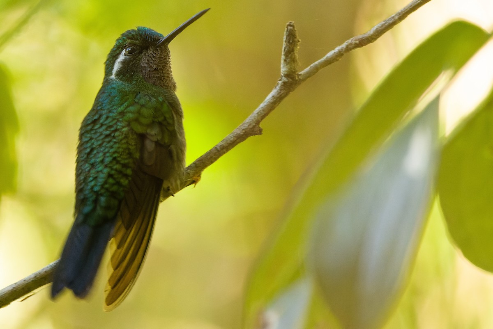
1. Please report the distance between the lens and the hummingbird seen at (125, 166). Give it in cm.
21.4 centimeters
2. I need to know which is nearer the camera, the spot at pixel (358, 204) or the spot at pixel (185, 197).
the spot at pixel (358, 204)
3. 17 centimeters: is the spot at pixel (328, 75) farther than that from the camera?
yes
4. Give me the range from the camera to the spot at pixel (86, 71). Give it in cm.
28.8 centimeters
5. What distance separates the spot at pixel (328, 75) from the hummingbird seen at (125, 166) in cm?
12.3 centimeters
